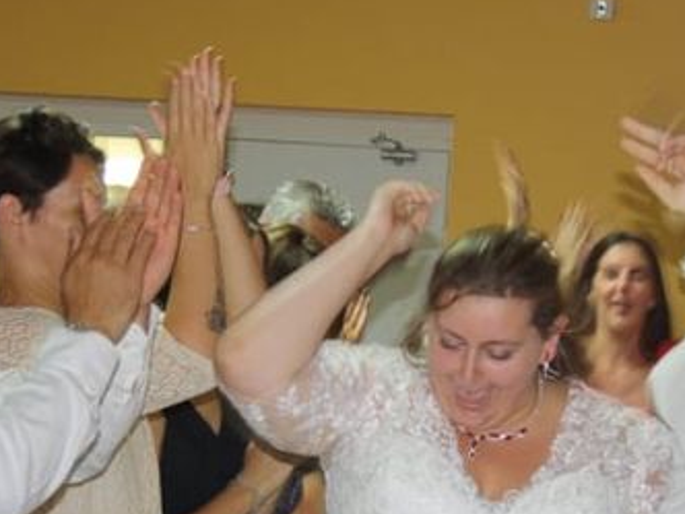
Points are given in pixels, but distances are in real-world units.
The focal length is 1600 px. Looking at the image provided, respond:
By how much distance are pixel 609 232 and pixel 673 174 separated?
2267 millimetres

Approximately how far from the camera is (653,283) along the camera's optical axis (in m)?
4.06

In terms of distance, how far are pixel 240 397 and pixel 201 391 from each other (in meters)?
0.20

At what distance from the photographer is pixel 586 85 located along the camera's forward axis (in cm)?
564

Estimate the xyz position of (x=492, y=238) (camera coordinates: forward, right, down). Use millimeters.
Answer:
(2677, 250, -31)

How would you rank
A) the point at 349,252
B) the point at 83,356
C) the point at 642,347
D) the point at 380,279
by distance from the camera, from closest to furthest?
1. the point at 83,356
2. the point at 349,252
3. the point at 642,347
4. the point at 380,279

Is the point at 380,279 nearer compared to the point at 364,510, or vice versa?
the point at 364,510

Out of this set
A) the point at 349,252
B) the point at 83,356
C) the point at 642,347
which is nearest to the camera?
the point at 83,356

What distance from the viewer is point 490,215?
18.5 feet

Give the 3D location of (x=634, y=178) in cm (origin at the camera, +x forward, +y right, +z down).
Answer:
(544, 99, -27)

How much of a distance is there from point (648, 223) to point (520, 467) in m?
2.57

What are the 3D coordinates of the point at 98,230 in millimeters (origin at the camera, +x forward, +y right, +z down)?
(2312, -349, -38)

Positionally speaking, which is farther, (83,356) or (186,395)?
(186,395)

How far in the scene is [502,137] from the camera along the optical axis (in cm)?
563

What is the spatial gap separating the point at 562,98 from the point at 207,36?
1281 millimetres

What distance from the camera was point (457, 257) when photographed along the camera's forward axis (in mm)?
2650

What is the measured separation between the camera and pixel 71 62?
583 centimetres

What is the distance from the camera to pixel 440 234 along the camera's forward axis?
5623 mm

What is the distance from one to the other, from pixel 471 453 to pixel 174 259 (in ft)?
1.89

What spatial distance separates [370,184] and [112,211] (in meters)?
3.33

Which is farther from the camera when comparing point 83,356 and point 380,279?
point 380,279

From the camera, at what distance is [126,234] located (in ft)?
7.55

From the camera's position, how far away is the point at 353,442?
260 centimetres
